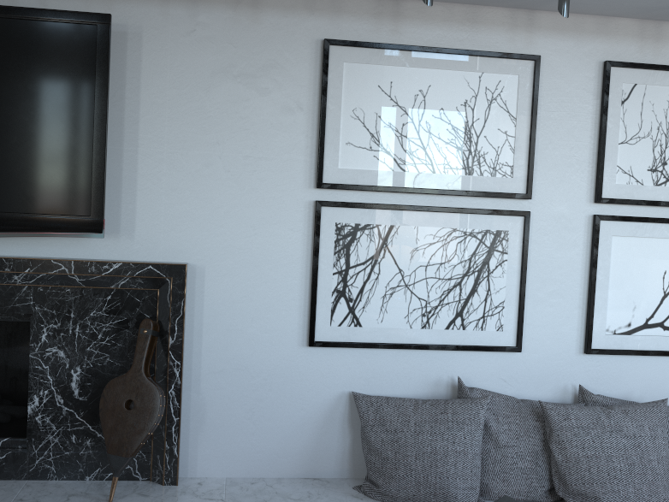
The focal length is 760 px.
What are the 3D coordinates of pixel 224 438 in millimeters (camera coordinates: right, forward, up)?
(-392, 2714, -667)

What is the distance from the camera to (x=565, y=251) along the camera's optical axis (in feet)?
9.25

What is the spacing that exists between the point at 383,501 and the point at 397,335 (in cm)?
57

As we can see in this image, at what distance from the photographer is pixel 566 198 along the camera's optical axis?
281 centimetres

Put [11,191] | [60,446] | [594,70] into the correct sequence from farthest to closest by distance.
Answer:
1. [594,70]
2. [60,446]
3. [11,191]

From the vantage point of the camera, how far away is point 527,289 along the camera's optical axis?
2813mm

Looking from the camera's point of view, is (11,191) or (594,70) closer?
(11,191)

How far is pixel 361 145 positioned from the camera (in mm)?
2679

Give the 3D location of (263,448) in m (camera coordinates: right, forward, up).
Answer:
(-0.25, 2.74, -0.71)

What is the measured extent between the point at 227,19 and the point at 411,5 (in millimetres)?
652

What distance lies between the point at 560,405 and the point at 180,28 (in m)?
1.85

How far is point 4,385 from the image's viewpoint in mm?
2618

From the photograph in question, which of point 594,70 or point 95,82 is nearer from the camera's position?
point 95,82

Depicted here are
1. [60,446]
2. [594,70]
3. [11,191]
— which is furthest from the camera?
[594,70]

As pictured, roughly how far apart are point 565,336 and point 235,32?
5.37 ft

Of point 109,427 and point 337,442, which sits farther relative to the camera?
point 337,442

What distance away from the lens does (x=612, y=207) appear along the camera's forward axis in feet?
9.29

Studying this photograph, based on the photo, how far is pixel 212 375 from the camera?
8.84 ft

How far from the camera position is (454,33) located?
2709 millimetres

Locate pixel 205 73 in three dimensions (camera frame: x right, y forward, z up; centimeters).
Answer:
(-45, 261, 61)

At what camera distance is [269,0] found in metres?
2.62

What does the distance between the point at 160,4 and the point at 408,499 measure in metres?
1.87

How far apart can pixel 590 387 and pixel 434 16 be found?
1.50 m
